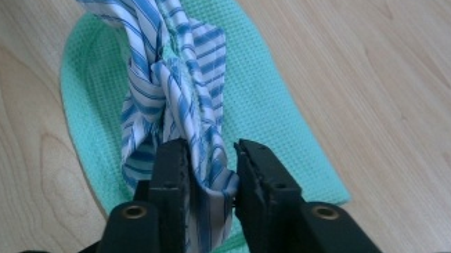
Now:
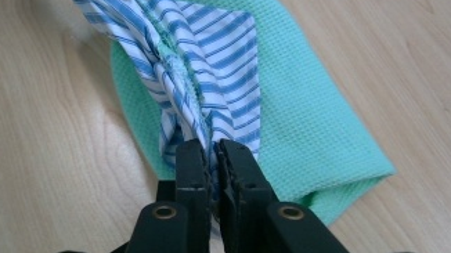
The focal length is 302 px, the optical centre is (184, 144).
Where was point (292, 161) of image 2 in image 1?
hidden
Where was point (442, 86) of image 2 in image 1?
[400, 94]
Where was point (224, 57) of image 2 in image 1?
hidden
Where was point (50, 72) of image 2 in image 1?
out of view
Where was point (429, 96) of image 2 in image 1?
[387, 104]
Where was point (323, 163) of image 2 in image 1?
hidden
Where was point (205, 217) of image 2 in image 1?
on the gripper
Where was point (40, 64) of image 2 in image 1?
out of view
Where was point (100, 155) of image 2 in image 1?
[35, 184]
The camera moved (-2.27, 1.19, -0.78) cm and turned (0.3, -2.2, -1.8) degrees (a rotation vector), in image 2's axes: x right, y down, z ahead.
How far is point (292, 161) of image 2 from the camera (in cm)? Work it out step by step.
In image 1: hidden, so can't triangulate
Depth by eye ≈ 14.6 cm
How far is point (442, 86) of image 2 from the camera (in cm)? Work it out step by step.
In image 1: (400, 94)
Lens distortion: small
With the camera's turn undone = (400, 94) rotated by (-0.3, 2.2, 1.8) degrees = (419, 101)
Disparity in x = 419 − 442 = -23 px
Pixels from centre = 419 − 184 = 235 px
Depth = (focal length × move right − pixels from centre × move ahead) ÷ disparity = (302 × (-2.27) − 235 × (-0.78)) ÷ (-23) = (-685.54 − (-183.3)) ÷ (-23) = -502.24 ÷ (-23) = 21.8 cm
